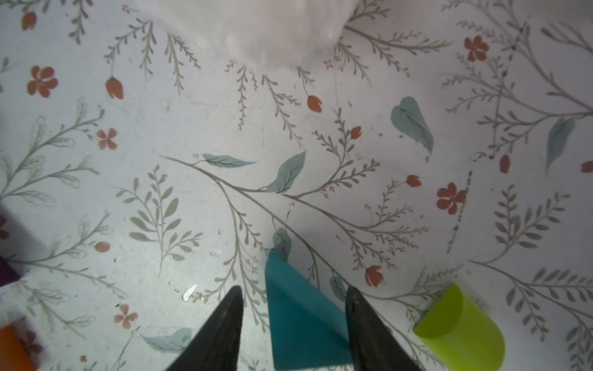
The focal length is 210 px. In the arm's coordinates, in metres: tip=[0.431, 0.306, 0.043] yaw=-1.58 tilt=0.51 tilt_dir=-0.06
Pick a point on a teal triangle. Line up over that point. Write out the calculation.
Teal triangle: at (298, 321)
Where the gripper would land: (294, 279)
Offset right in the image ≈ 0.001 m
Offset up in the image ≈ -0.007 m
Image right, in the arm's axes = (cos(yaw), sin(yaw)) = (cos(-1.58), sin(-1.58)) = (-0.009, -1.000)
Image up, in the arm's axes = (-sin(yaw), cos(yaw)) = (1.000, -0.009)
Move = offset right * image right + offset up * image up = 0.001 * (-0.009, -1.000) + (-0.007) * (1.000, -0.009) = (-0.007, -0.001) m
New position = tip + move = (0.431, 0.306) + (-0.007, -0.001) = (0.424, 0.305) m
Distance to move = sqrt((-0.007)^2 + (-0.001)^2) = 0.007 m
Already lined up (within 0.02 m)? 0.007 < 0.02, so yes
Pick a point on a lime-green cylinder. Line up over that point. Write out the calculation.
Lime-green cylinder: at (462, 331)
Where the gripper would land: (294, 279)
Offset right in the image ≈ 0.084 m
Offset up in the image ≈ -0.018 m
Image right, in the arm's axes = (cos(yaw), sin(yaw)) = (cos(-1.58), sin(-1.58)) = (-0.009, -1.000)
Image up, in the arm's axes = (-sin(yaw), cos(yaw)) = (1.000, -0.009)
Move = offset right * image right + offset up * image up = 0.084 * (-0.009, -1.000) + (-0.018) * (1.000, -0.009) = (-0.019, -0.084) m
New position = tip + move = (0.431, 0.306) + (-0.019, -0.084) = (0.412, 0.222) m
Distance to move = sqrt((-0.019)^2 + (-0.084)^2) = 0.086 m
Already lined up (within 0.02 m)? 0.086 >= 0.02, so no
